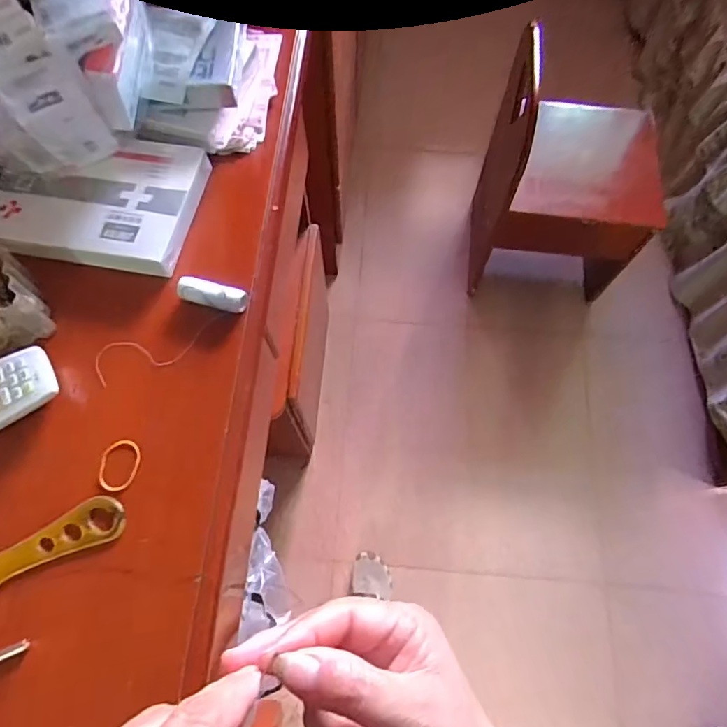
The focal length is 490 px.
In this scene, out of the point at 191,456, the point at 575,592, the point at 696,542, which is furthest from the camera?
the point at 696,542

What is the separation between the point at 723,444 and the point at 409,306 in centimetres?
82.1

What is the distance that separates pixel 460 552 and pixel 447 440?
26.1 centimetres

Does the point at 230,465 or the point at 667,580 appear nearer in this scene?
the point at 230,465

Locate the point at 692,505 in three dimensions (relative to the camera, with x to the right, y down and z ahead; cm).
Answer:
(78.2, 33.8, 116.8)

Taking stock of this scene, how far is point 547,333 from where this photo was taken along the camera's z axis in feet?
4.290

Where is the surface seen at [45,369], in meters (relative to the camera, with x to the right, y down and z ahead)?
(-0.249, 0.005, 0.385)

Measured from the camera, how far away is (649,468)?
1240 mm

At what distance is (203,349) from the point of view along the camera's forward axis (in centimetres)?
41.4

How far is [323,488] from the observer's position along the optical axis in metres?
1.151

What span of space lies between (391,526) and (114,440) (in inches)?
32.89

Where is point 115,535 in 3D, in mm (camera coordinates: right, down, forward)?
(-181, 126, 358)

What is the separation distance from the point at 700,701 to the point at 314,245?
1462mm

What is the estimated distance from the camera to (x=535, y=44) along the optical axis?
3.033 ft

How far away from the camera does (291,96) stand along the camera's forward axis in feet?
1.742

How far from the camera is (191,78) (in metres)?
0.450

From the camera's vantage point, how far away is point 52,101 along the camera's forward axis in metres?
0.360

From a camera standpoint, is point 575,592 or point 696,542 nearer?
point 575,592

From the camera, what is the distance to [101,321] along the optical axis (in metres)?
0.421

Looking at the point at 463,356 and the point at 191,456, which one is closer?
the point at 191,456

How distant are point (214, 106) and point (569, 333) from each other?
3.491 feet

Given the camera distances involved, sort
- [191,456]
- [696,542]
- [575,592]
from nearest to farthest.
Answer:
[191,456] → [575,592] → [696,542]

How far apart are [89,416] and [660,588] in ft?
4.646
